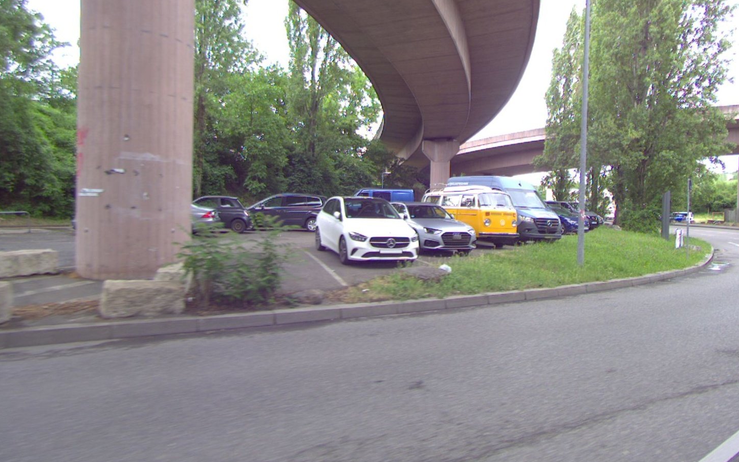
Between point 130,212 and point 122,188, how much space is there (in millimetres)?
421

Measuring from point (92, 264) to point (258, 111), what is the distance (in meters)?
27.0

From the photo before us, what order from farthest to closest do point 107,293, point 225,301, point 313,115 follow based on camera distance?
1. point 313,115
2. point 225,301
3. point 107,293

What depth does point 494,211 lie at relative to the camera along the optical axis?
1625 cm

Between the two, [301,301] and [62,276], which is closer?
[301,301]

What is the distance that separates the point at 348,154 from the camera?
47.9m

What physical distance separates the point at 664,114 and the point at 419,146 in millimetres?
30705

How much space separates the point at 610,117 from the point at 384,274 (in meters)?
30.4

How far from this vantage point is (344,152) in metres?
48.4

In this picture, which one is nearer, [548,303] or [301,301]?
[301,301]

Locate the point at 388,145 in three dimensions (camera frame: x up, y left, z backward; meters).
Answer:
(10.86, -2.58, -66.66)

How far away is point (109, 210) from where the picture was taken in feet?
29.4

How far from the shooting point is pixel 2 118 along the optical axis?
68.2 ft

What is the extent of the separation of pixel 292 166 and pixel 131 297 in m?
32.7

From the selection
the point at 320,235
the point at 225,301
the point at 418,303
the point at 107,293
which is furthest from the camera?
the point at 320,235

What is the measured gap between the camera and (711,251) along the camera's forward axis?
23.1 metres

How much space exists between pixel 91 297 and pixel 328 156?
35.8 m

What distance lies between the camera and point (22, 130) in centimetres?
2226

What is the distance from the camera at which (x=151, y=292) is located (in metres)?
6.98

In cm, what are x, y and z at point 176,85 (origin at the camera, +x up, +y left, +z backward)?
(263, 361, -955)

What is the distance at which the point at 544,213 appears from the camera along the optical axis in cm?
1797

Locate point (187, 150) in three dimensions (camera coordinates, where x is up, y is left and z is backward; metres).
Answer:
(1.53, 3.59, -10.02)
